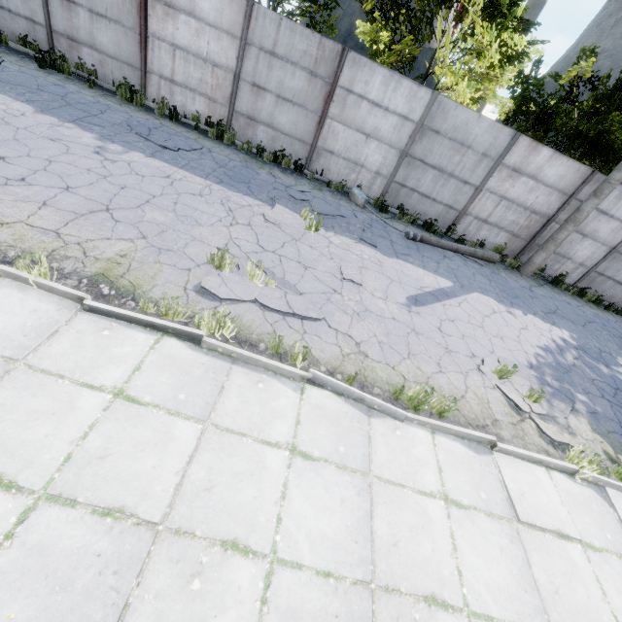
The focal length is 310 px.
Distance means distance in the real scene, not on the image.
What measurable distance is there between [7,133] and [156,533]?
8145 millimetres

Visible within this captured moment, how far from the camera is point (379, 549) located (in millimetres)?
3135

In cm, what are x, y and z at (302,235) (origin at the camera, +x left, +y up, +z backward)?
(20, 185, -764)

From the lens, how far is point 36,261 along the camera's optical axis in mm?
4219

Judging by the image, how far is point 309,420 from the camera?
3932mm

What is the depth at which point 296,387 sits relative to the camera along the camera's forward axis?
13.9 feet

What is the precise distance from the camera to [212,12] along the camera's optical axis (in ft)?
30.2

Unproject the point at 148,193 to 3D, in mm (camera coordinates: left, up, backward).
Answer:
(3406, 2451, -6508)

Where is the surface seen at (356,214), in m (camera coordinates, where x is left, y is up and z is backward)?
(-1.46, 3.12, -10.02)

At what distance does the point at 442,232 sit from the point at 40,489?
1273 centimetres

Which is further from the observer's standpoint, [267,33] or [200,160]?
[267,33]

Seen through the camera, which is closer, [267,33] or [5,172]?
[5,172]

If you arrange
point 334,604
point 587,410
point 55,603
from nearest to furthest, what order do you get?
1. point 55,603
2. point 334,604
3. point 587,410

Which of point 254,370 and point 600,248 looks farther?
point 600,248

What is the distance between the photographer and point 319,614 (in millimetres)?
2609

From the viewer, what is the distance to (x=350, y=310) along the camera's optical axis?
602 cm

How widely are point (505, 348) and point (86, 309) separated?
8.02 metres

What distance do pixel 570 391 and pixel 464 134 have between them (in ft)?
27.4

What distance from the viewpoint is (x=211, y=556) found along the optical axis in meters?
2.63

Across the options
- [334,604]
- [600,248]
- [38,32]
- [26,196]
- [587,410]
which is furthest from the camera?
[600,248]

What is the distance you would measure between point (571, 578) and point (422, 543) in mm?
1994

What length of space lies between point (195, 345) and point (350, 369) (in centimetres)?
230

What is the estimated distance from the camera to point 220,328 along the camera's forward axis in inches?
170
